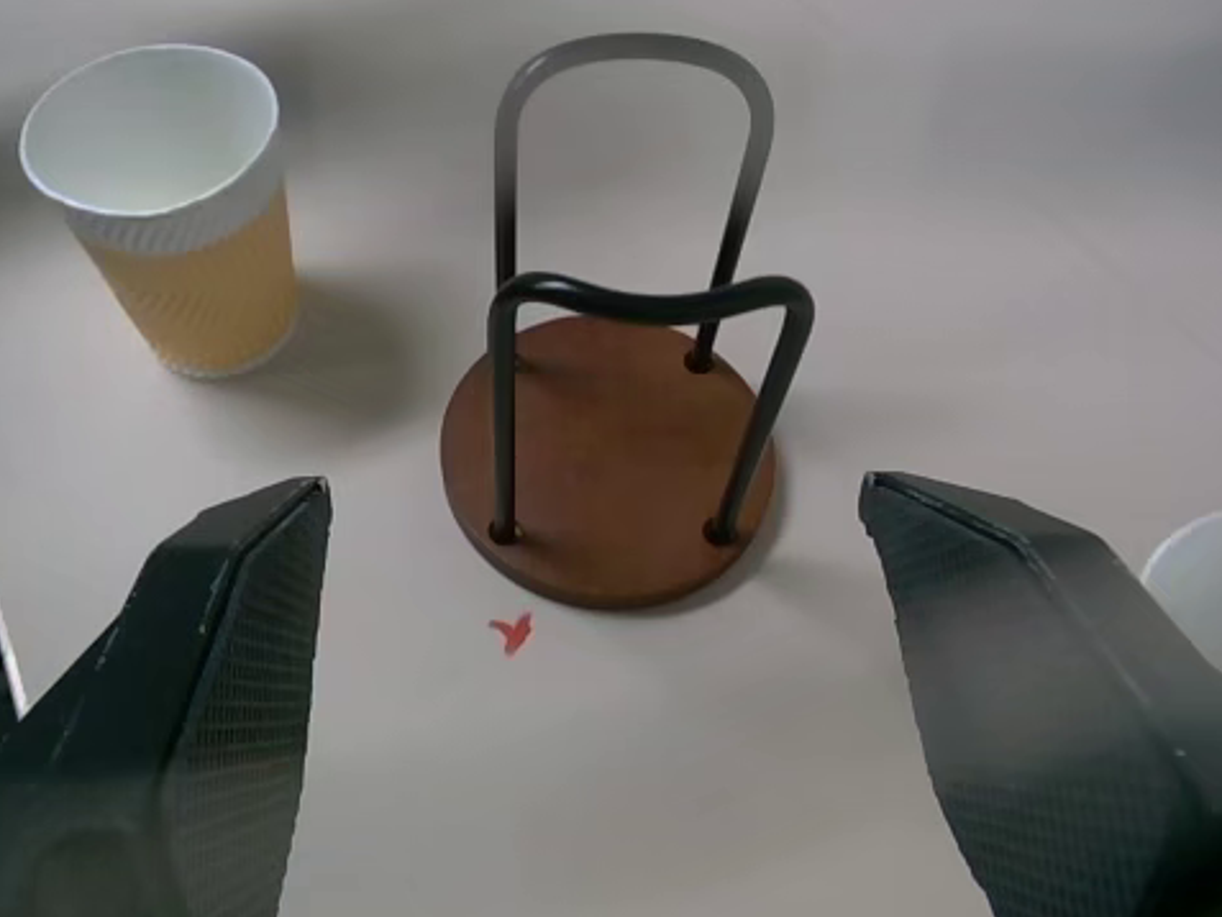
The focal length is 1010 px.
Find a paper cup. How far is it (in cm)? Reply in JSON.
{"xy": [152, 144], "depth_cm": 32.1}
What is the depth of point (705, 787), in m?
0.271
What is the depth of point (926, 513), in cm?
9.1
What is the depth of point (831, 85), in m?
0.429
